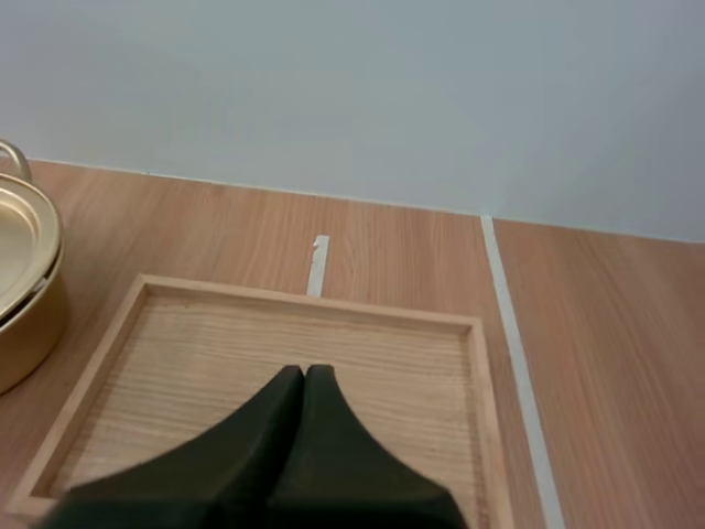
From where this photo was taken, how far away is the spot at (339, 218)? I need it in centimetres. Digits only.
42.2
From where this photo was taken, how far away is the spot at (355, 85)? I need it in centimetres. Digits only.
35.5
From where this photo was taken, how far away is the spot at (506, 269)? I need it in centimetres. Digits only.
39.8
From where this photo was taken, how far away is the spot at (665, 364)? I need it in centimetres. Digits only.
34.4
